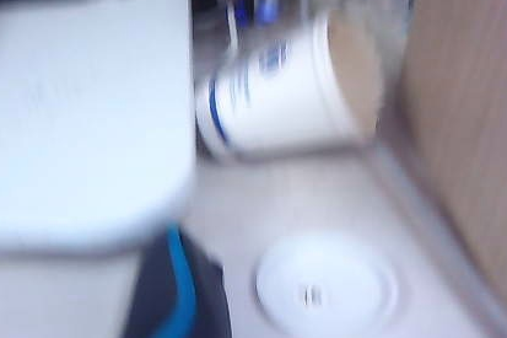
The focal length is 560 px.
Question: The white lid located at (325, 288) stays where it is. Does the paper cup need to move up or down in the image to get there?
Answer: down

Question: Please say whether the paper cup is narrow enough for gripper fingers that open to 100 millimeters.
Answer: Yep.

